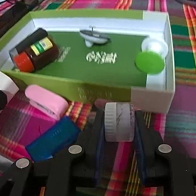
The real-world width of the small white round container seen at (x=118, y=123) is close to 19 millimetres.
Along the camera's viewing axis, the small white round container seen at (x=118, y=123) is 102 millimetres out.
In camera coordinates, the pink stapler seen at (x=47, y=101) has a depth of 154 millimetres.
